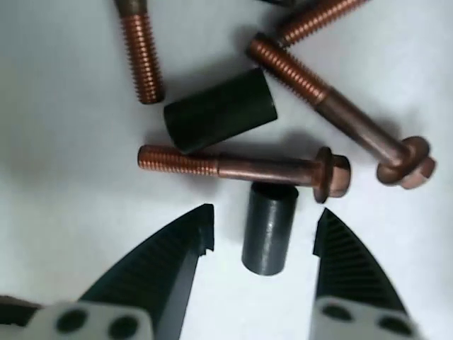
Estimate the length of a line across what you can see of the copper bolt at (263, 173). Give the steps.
Actual size: about 6.0 cm
Edges: (179, 173), (350, 175)
Size in pixels = sqrt((350 - 179)^2 + (175 - 173)^2) = 171 px
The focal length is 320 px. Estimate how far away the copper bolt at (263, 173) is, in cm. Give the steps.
Distance = focal length * actual size / size in pixels = 320 * 6.0 / 171 = 11.2 cm
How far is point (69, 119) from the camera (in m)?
0.115
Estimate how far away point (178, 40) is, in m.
0.105
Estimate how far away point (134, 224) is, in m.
0.133
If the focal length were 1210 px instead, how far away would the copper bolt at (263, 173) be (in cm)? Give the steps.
Distance = focal length * actual size / size in pixels = 1210 * 6.0 / 171 = 42.5 cm
